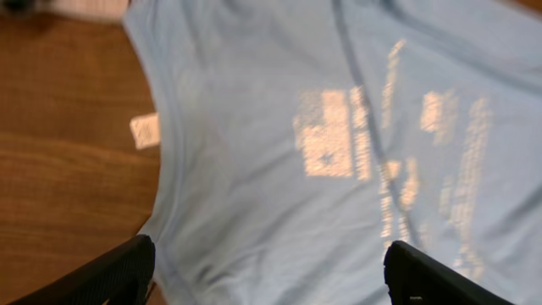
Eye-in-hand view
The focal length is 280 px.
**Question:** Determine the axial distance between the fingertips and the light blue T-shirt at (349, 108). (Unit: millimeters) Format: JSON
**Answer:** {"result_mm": 208}

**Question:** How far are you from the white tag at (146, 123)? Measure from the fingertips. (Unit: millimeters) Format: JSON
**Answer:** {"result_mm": 202}

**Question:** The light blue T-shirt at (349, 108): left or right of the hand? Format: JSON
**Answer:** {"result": "right"}

